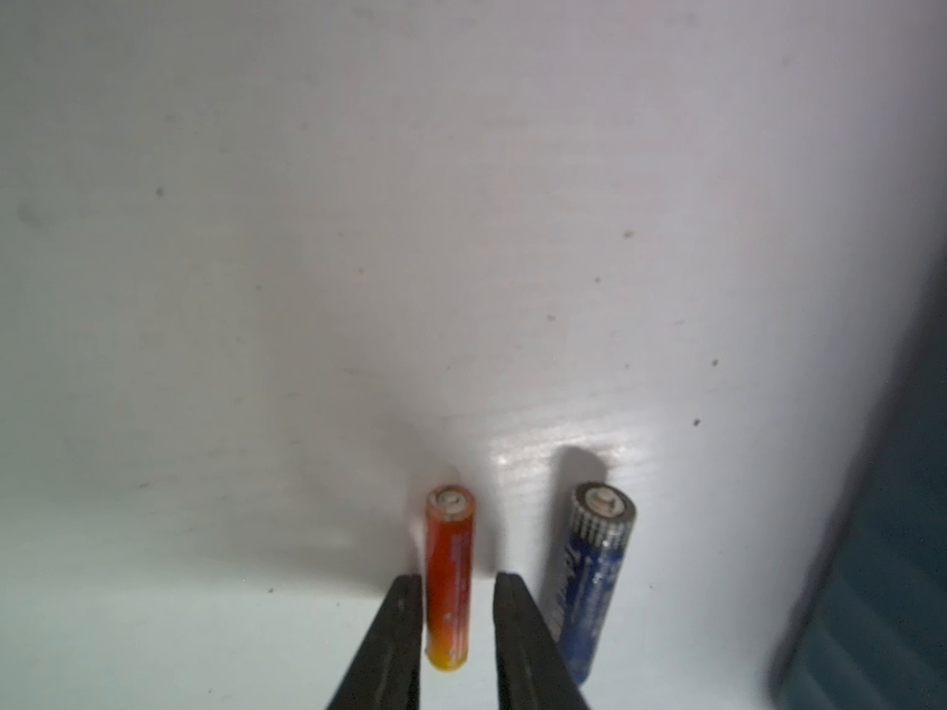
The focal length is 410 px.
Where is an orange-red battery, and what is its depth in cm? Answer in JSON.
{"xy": [449, 572], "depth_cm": 8.6}
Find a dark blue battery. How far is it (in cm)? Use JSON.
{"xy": [593, 572], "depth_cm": 8.7}
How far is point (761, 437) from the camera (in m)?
0.094
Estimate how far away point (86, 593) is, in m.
0.086
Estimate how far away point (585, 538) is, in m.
0.086
